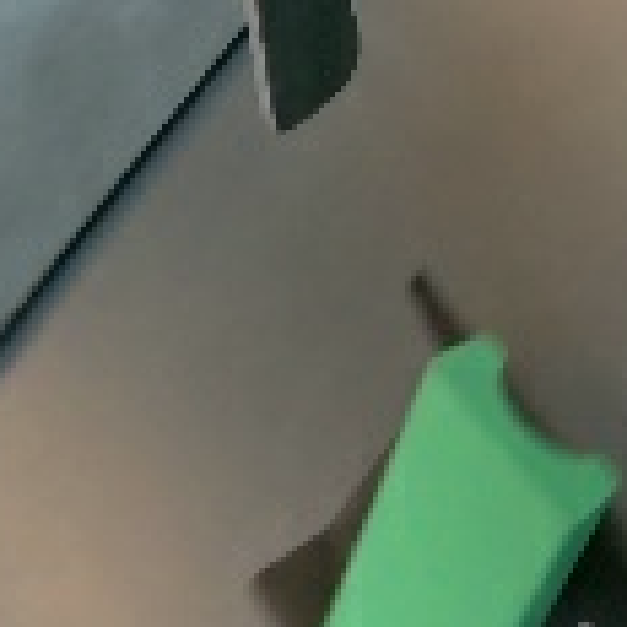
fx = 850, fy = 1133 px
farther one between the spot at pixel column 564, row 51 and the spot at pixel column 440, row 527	spot at pixel column 564, row 51
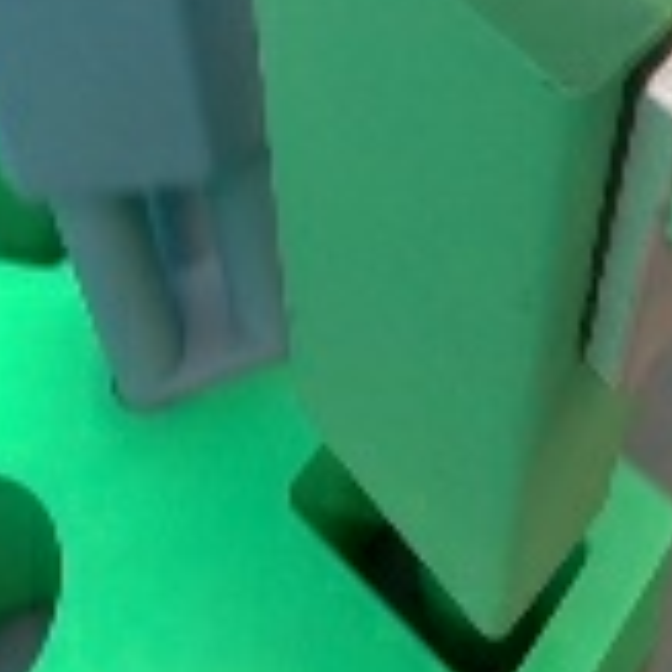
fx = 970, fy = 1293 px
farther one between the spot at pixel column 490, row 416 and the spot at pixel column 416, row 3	spot at pixel column 490, row 416
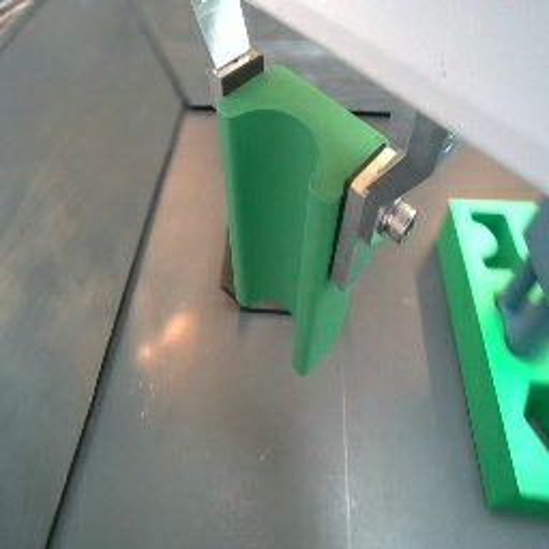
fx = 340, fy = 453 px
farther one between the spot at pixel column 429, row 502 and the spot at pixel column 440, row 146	spot at pixel column 429, row 502
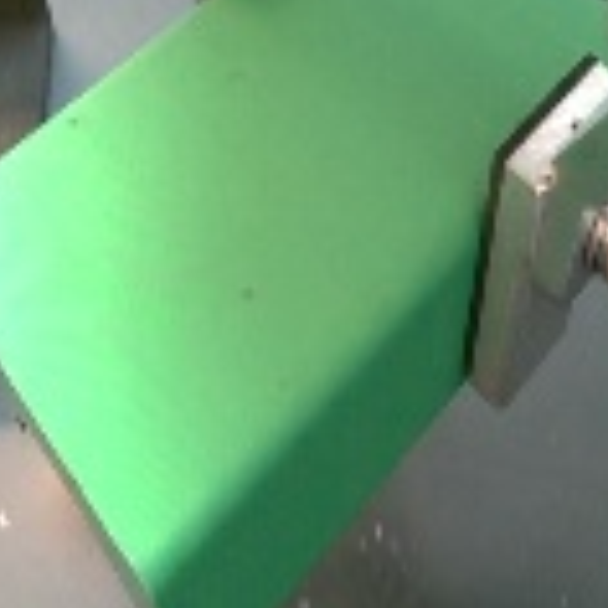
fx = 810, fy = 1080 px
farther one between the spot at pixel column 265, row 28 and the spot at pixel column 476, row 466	spot at pixel column 476, row 466
